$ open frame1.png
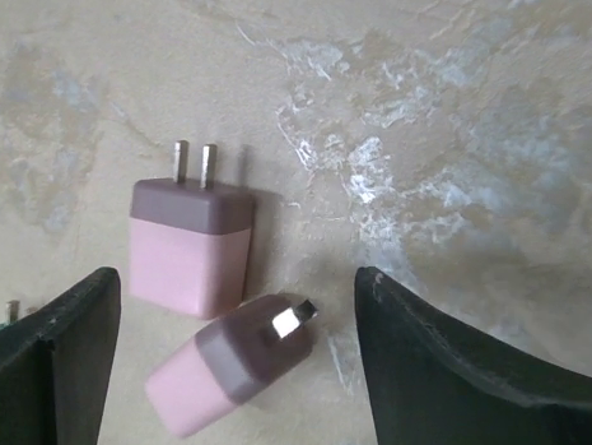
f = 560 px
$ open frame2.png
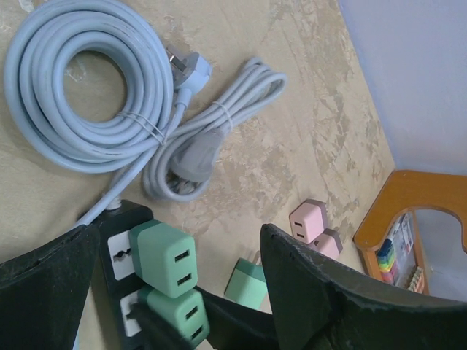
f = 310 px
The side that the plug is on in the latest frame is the left.
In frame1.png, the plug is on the left.
